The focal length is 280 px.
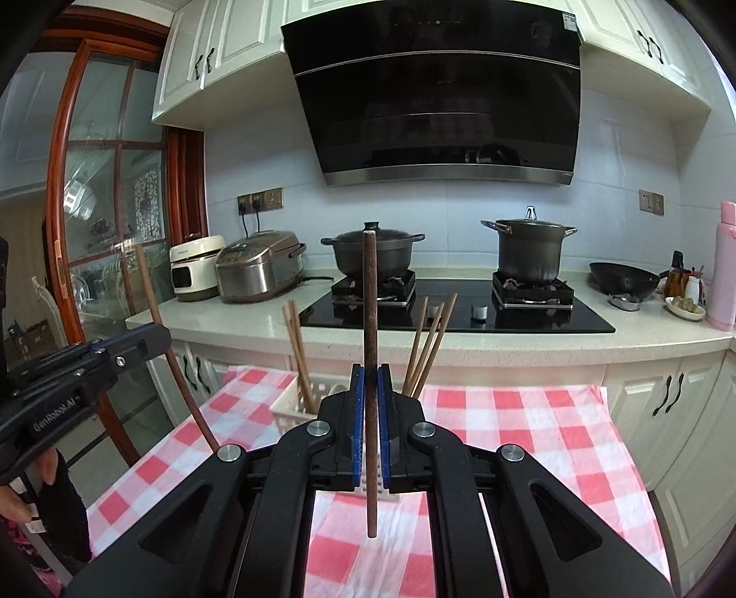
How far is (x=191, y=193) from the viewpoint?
3.901 ft

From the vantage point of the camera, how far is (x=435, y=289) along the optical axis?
2.876ft

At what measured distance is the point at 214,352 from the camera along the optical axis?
0.72 meters

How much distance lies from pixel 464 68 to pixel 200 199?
1.32m

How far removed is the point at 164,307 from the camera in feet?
3.10

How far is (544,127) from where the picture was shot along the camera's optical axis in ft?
2.12

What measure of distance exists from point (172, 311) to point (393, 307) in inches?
32.00

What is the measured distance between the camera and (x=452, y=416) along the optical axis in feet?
1.51

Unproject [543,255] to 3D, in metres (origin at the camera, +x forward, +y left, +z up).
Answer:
(0.629, -0.448, 0.125)

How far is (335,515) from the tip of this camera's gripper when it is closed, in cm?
28.1

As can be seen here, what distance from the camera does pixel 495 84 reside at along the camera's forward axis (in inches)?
23.31

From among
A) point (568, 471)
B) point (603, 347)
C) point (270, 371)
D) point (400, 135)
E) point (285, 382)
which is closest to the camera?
point (568, 471)

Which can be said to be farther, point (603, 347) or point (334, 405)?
point (603, 347)

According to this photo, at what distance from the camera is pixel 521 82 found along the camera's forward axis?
1.828ft

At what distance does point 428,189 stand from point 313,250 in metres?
0.54

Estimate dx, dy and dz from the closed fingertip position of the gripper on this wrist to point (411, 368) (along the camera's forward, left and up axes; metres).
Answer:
(0.193, -0.048, -0.038)

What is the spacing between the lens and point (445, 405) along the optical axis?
0.49m

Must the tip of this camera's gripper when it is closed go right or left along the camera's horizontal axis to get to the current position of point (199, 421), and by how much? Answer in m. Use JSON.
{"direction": "left", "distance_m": 0.124}

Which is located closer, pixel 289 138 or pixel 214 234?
pixel 289 138

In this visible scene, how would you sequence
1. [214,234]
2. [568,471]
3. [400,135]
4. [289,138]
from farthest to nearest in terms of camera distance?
[214,234], [289,138], [400,135], [568,471]

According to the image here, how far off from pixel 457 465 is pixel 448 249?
1048mm

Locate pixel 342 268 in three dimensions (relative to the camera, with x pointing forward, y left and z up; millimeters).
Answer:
(816, 80, 103)

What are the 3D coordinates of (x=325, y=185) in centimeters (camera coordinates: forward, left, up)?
(108.1, 17.9, 48.7)

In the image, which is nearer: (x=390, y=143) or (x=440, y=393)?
(x=440, y=393)

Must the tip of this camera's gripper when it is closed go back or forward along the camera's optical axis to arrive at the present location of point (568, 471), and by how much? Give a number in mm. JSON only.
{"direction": "forward", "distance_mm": 155}

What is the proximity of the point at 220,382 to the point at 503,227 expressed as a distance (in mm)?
927

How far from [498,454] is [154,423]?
2078mm
